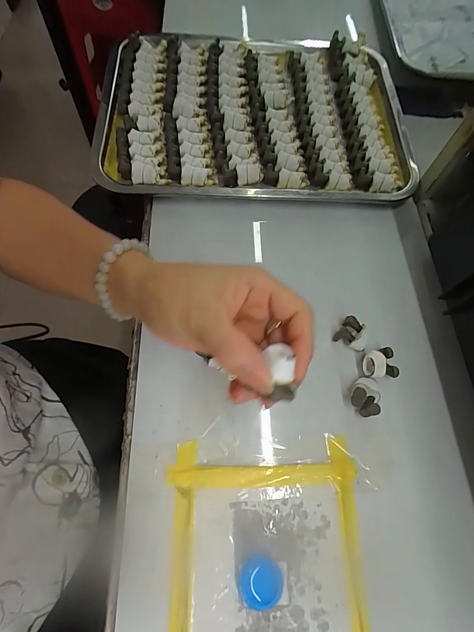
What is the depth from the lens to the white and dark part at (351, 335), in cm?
29.5
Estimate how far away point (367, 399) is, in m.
0.26
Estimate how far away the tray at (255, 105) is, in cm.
39.6
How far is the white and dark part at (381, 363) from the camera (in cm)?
28.5
